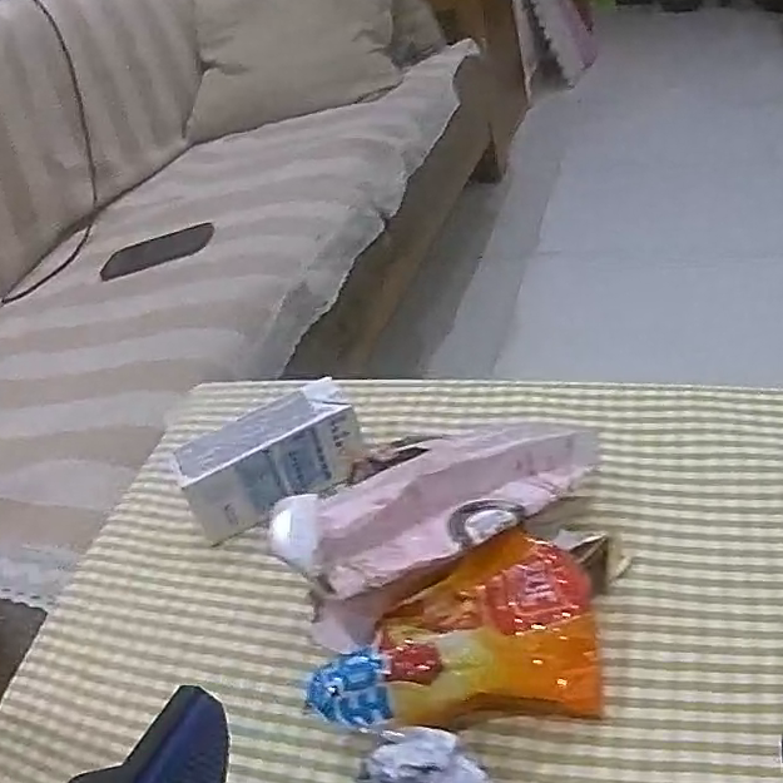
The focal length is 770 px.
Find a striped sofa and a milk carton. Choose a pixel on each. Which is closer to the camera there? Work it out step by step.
Striped sofa: at (3, 253), depth ≈ 97.6 cm
Milk carton: at (272, 460), depth ≈ 42.2 cm
Compare the depths: 42.2 < 97.6
Closer to the camera: milk carton
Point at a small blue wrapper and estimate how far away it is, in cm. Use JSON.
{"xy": [347, 688], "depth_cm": 28.8}
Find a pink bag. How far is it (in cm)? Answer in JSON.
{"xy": [441, 497], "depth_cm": 33.2}
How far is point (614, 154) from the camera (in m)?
1.976
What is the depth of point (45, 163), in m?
1.040
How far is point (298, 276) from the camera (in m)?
0.846
